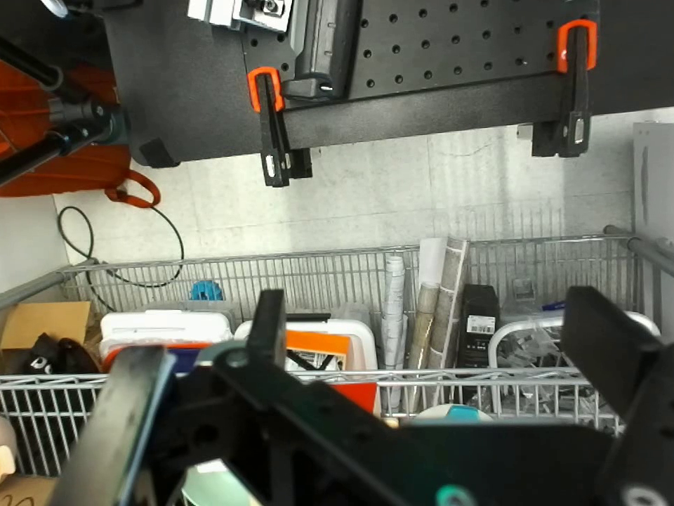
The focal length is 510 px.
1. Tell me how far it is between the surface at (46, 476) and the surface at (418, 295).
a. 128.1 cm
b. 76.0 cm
b.
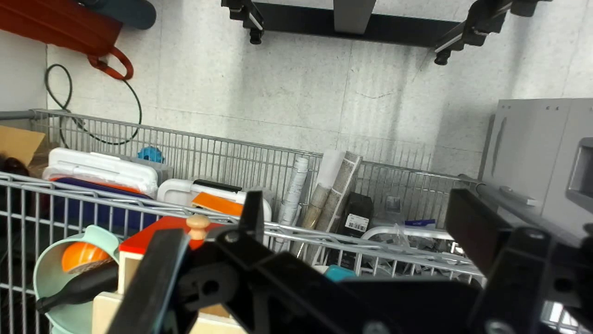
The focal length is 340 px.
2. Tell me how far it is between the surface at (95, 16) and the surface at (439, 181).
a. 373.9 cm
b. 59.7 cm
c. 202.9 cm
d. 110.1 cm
d.
